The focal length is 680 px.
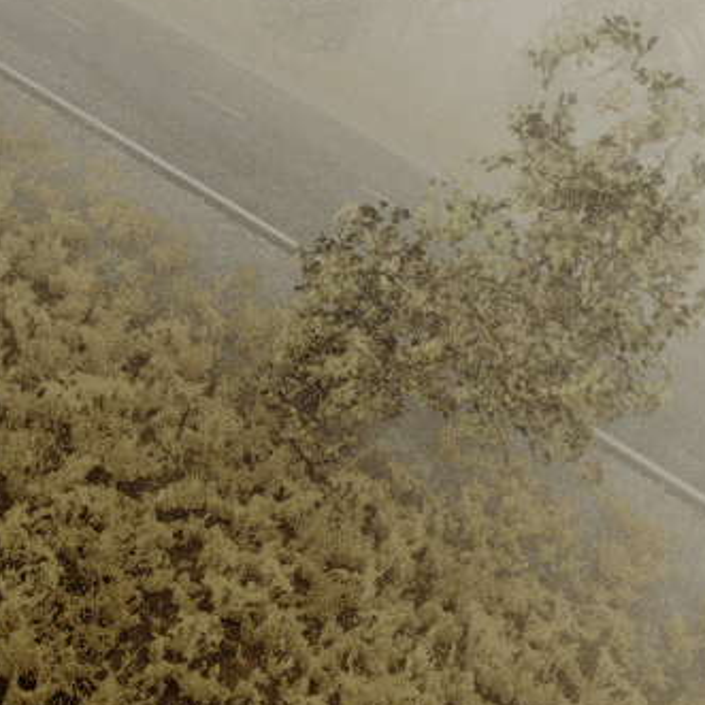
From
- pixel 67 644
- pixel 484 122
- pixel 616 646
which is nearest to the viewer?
pixel 67 644

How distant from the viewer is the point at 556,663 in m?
8.60

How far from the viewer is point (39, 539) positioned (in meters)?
6.83

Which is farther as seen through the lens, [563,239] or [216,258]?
[216,258]

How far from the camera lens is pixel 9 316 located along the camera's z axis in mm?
9596

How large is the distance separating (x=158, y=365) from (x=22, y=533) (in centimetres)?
303

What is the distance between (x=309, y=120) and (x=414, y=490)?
12.0m

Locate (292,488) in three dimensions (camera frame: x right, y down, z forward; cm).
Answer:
(-73, 161, 852)

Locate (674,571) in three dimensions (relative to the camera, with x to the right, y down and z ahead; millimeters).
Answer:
(4724, 3151, 10325)

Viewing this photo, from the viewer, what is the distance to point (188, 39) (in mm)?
19862

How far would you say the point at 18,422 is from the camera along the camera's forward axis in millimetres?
8314

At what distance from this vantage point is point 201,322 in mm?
10696

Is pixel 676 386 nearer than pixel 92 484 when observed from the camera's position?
No

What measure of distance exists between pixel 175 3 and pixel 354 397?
64.5 ft

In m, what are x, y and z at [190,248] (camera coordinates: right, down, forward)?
(-2.72, -1.81, 11.35)

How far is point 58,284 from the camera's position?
33.3 feet

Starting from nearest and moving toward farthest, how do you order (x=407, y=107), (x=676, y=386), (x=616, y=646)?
(x=616, y=646)
(x=676, y=386)
(x=407, y=107)

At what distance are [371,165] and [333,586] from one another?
12.3 metres

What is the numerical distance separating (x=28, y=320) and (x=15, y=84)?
7831mm

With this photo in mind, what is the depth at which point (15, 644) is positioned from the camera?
6150mm

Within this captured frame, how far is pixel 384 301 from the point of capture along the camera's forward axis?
809 centimetres

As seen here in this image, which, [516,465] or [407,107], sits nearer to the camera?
[516,465]

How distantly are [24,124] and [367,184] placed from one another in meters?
7.51
